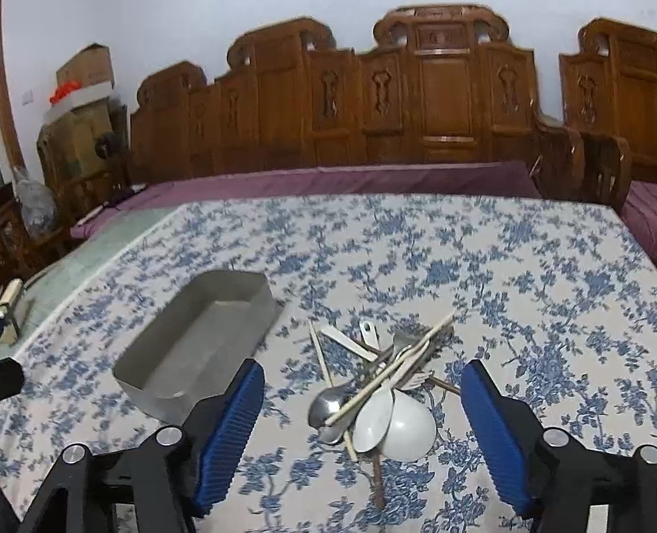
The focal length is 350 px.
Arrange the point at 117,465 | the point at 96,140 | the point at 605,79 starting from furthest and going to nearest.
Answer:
1. the point at 96,140
2. the point at 605,79
3. the point at 117,465

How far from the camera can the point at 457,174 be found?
111.0 cm

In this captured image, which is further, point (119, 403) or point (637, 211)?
point (637, 211)

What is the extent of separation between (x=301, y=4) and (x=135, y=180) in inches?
54.75

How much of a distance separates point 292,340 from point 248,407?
1.016 ft

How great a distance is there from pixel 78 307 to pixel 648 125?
1832 millimetres

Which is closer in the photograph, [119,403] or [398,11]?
[119,403]

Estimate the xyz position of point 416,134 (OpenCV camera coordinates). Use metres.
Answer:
(0.327, -0.507, 1.252)

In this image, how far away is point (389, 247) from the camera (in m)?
0.55

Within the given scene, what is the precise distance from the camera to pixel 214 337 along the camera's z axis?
0.43 metres

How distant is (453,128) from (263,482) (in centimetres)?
127.9

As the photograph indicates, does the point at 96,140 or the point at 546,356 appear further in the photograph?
the point at 96,140

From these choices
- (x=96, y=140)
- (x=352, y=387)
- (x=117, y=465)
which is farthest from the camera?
(x=96, y=140)

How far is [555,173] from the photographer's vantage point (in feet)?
2.56

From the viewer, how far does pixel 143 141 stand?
178.7 cm

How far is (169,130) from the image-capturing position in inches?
66.68

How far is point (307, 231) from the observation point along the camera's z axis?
2.137 feet

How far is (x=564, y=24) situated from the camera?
2.881ft

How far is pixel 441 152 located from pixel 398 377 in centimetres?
112.5

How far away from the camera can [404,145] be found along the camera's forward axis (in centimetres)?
128.2

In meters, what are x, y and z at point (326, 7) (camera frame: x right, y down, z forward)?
(-0.036, -1.091, 1.196)

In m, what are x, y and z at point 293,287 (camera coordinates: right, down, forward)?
(-0.050, 0.030, 0.500)

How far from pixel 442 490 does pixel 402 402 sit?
8.5cm
